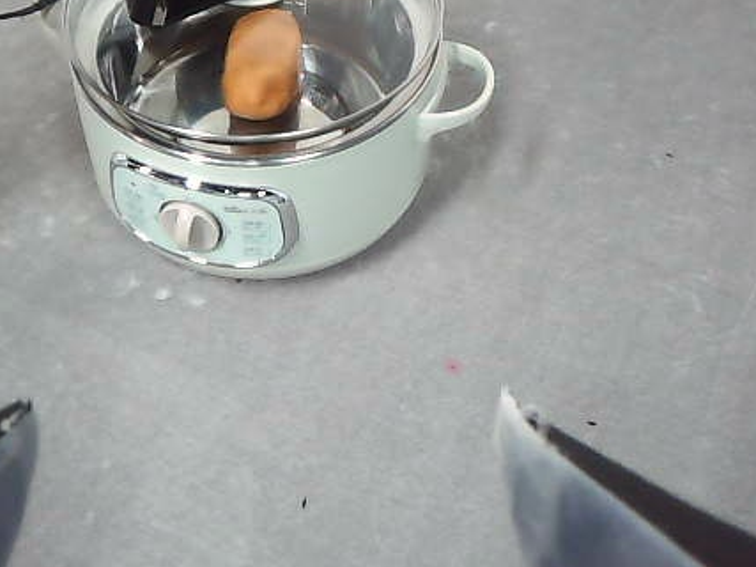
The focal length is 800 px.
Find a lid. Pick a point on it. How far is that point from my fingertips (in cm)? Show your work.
Where the fingertips would meet: at (288, 458), depth ≈ 12.3 cm
Lid: at (367, 11), depth ≈ 55.8 cm
Ahead = object depth − fingertip depth = 55.8 − 12.3 = 43.5 cm
Right of the fingertips ≈ 5.9 cm
Down from the fingertips ≈ -20.8 cm
Straight-line distance = √(ahead² + right² + down²) = √(43.5² + 5.9² + (-20.8)²) = 48.6 cm
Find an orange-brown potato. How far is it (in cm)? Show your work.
Location: (264, 43)
Opposite edges: (225, 64), (300, 64)
Span in pixels = 300 − 225 = 75 px
Physical span ≈ 5.1 cm
Distance from the camera = focal length × physical span ÷ span in pixels = 800 × 5.1 ÷ 75 = 54.4 cm
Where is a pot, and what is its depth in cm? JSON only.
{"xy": [280, 197], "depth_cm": 45.9}
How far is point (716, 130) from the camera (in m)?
0.626
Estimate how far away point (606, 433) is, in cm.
49.0
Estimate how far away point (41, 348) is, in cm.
53.3
